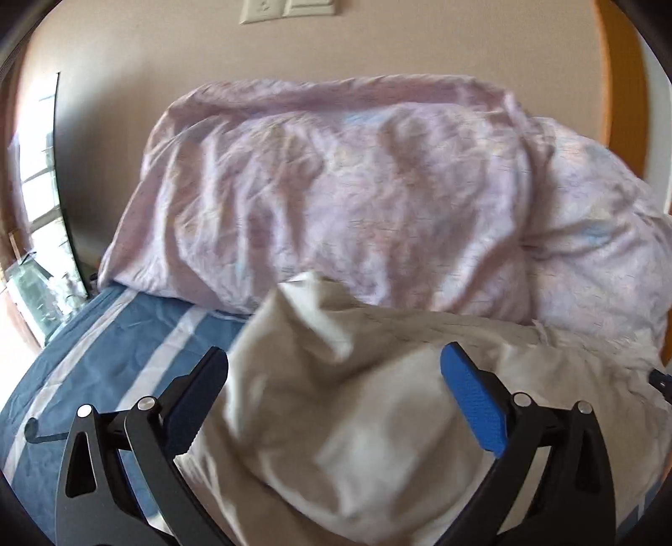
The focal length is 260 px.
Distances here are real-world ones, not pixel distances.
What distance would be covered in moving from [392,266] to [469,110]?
0.695ft

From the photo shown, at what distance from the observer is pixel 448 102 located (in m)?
0.241

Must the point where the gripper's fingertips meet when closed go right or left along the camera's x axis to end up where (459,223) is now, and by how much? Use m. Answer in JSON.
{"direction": "right", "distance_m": 0.124}

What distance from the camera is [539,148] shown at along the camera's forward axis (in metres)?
0.230

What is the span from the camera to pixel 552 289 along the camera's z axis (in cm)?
25.0

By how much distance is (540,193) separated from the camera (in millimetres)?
255

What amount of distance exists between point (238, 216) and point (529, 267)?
1.171 feet

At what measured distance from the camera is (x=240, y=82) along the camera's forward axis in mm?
259

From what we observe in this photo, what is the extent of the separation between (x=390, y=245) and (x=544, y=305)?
23.3 centimetres

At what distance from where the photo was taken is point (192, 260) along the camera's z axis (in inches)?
10.14

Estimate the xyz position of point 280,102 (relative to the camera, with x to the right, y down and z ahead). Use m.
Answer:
(-0.068, -0.212, 0.267)

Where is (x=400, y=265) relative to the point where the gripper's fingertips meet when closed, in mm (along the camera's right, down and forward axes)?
(61, -42, 104)

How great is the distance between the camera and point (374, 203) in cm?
23.3

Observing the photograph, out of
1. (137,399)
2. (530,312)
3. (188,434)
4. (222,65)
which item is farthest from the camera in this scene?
(222,65)

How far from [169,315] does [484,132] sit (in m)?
0.437

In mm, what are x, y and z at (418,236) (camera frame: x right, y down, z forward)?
(78, -34, 232)

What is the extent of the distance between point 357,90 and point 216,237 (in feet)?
0.759

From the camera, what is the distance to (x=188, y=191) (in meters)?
0.263

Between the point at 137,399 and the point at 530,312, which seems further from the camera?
the point at 530,312

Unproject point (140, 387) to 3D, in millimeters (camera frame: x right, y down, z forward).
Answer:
(-196, 116, 187)

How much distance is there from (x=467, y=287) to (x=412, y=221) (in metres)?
0.084

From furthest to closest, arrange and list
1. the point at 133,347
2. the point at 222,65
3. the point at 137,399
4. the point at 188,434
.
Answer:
the point at 222,65 → the point at 133,347 → the point at 137,399 → the point at 188,434

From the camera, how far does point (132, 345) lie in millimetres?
227

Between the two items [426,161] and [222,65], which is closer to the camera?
[426,161]

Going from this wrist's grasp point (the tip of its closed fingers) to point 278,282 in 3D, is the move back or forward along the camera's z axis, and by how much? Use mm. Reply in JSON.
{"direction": "forward", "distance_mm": 126}

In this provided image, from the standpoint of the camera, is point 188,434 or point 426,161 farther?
point 426,161

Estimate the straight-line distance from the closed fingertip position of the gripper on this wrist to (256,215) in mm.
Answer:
169
